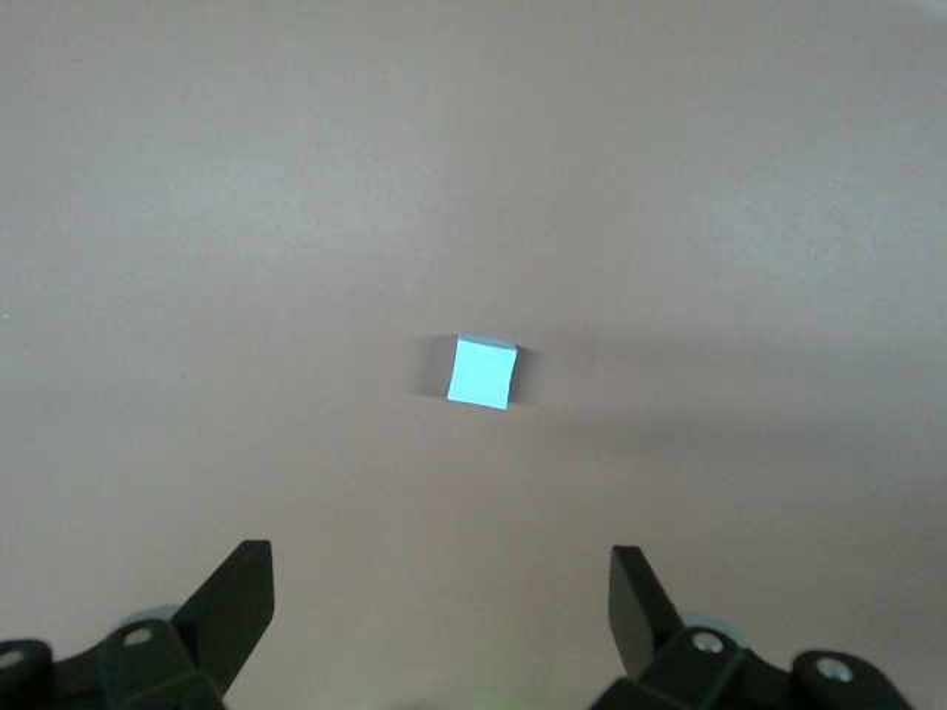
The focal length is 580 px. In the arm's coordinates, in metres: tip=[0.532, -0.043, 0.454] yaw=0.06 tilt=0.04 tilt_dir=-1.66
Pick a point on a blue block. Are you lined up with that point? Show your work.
Blue block: at (483, 372)
Spot straight below the gripper: (470, 373)
Gap right in the image ≈ 0.012 m
Gap up in the image ≈ 0.001 m
Image right, in the arm's axes = (cos(yaw), sin(yaw)) = (cos(0.06), sin(0.06)) = (0.998, 0.060)
Image up, in the arm's axes = (-sin(yaw), cos(yaw)) = (-0.060, 0.998)
Move = gap right × image right + gap up × image up = 0.012 × (0.998, 0.060) + 0.001 × (-0.060, 0.998) = (0.012, 0.002) m
Goal = tip + move = (0.532, -0.043) + (0.012, 0.002) = (0.544, -0.041) m
Length of the move = √(0.012² + 0.002²) = 0.012 m
Lined up (within 0.02 m)? 0.012 < 0.02, so yes
